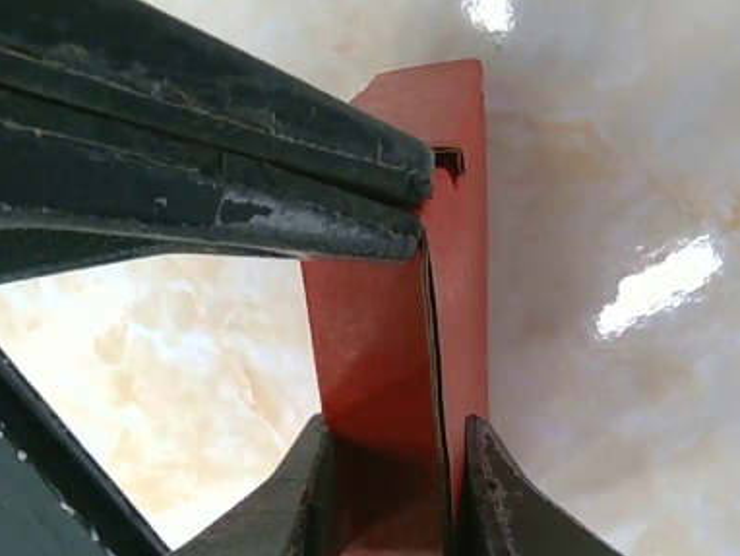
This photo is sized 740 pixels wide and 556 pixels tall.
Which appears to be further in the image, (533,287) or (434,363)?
(533,287)

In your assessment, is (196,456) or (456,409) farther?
(196,456)

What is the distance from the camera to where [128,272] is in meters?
0.227

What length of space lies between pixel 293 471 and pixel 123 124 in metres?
0.061

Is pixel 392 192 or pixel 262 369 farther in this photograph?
pixel 262 369

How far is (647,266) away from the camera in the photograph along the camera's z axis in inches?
7.48

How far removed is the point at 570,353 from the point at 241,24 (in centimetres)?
12.0

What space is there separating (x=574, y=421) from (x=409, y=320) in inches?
4.69

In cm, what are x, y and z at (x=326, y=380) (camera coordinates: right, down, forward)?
(-0.6, 1.6, 11.5)

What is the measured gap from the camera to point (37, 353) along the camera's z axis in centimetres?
24.4

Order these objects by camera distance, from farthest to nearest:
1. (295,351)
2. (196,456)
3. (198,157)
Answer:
1. (196,456)
2. (295,351)
3. (198,157)

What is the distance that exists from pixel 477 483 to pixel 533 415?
110mm

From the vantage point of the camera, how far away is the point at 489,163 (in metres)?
0.191

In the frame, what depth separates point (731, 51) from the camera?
171 millimetres

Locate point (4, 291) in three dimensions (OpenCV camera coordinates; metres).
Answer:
(-0.111, 0.005, 0.240)

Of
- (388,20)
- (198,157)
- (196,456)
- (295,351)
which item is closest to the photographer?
(198,157)

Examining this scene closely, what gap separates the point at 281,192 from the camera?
69mm

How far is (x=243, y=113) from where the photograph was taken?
0.066 metres

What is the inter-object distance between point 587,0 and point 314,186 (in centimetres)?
13.1

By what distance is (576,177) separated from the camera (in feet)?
0.617

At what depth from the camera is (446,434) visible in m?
0.113

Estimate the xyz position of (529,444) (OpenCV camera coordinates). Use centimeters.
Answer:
(4.6, 4.8, 21.3)

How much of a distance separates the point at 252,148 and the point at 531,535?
5.4cm
